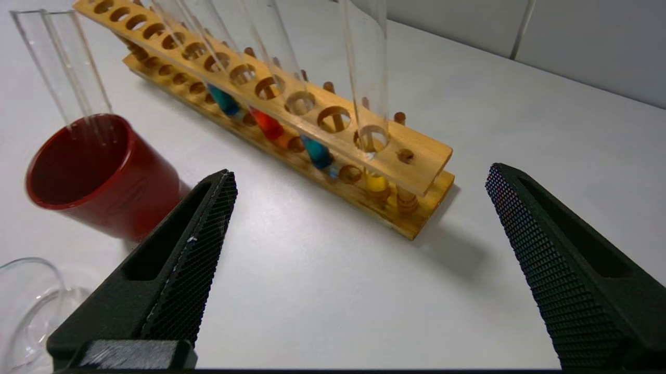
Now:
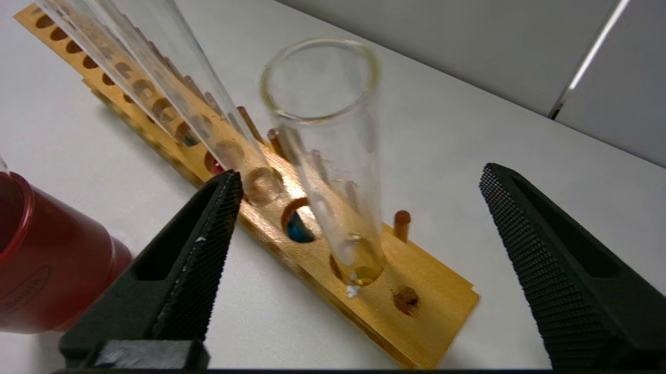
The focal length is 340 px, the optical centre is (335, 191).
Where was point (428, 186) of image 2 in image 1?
[418, 115]
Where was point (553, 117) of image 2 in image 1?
[513, 57]
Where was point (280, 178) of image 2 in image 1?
[312, 97]
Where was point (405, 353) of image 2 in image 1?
[407, 184]
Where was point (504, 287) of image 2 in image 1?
[479, 178]
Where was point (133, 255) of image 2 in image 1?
[191, 187]
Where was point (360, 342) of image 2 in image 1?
[375, 225]
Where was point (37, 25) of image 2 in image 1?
[96, 10]
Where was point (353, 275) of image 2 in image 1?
[369, 146]
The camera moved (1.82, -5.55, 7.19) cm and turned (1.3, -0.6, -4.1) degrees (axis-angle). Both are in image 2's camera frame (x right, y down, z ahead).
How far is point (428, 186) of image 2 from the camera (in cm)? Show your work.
Match in image 1: (418, 115)
Lens distortion: small
Without the rotation = (418, 115) rotated by (-1.3, 0.6, 4.1) degrees = (426, 129)
Parallax in y = 129 - 186 = -57 px
Pixels from centre = 129 - 191 = -62 px
Depth = (focal length * move down - pixels from centre * move ahead) / parallax = (340 * (-5.55) - (-62) * 7.19) / (-57) = (-1887 - (-445.78)) / (-57) = -1441.22 / (-57) = 25.3 cm
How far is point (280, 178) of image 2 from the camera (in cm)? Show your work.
Match in image 1: (312, 97)
Lens distortion: small
Without the rotation = (312, 97) rotated by (-1.3, 0.6, 4.1) degrees = (322, 104)
Parallax in y = 104 - 178 = -74 px
Pixels from centre = 104 - 191 = -87 px
Depth = (focal length * move down - pixels from centre * move ahead) / parallax = (340 * (-5.55) - (-87) * 7.19) / (-74) = (-1887 - (-625.53)) / (-74) = -1261.47 / (-74) = 17.0 cm
